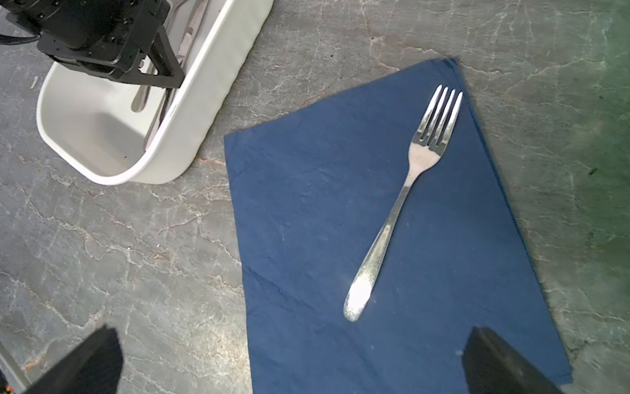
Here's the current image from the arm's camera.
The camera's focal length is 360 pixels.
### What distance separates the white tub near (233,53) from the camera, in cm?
around 30.0 cm

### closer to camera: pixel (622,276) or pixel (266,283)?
pixel (622,276)

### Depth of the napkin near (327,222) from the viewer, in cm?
around 28.4 cm

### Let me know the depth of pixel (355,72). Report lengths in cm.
around 29.7 cm

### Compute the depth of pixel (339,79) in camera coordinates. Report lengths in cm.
around 30.0 cm

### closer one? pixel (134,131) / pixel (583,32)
pixel (583,32)

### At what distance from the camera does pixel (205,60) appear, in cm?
around 27.3 cm

